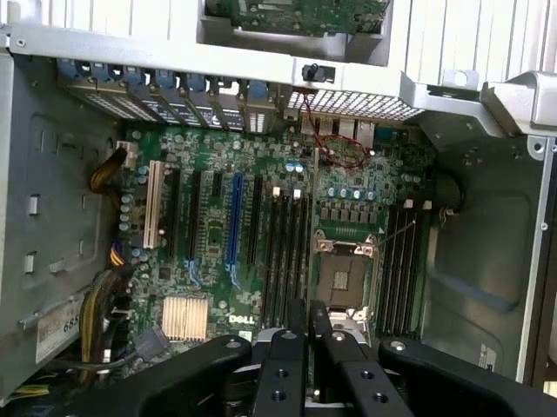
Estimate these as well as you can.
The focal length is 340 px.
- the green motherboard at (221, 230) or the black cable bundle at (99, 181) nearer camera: The black cable bundle.
